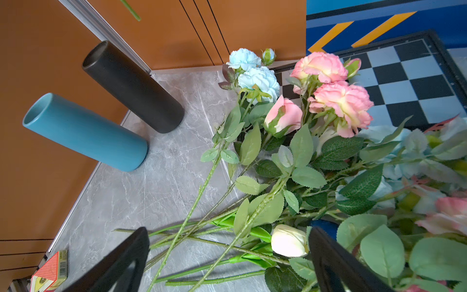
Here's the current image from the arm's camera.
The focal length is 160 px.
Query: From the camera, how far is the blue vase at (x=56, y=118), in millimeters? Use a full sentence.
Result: In camera coordinates, the blue vase at (x=56, y=118) has a depth of 290 mm.
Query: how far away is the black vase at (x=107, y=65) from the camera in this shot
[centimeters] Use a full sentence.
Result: The distance between the lens and the black vase at (x=107, y=65) is 29.6 cm.
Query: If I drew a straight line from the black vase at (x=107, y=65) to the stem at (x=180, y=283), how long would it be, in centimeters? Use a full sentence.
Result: Measured in 3D, the distance from the black vase at (x=107, y=65) to the stem at (x=180, y=283) is 38.2 cm.
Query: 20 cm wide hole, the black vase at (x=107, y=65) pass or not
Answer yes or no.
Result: Yes
